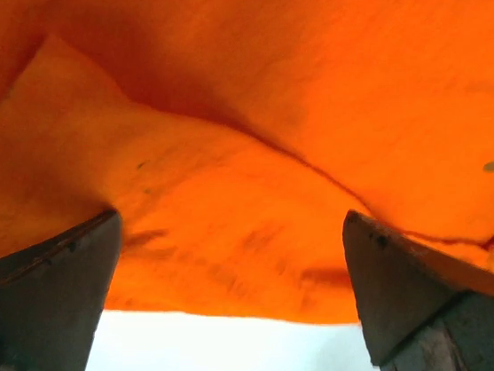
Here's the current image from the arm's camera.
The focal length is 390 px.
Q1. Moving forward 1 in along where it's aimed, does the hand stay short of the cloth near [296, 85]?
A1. Yep.

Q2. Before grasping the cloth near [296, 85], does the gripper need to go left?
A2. Nope.

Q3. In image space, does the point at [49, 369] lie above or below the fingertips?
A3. Below.

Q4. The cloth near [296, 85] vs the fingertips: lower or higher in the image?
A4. Higher.

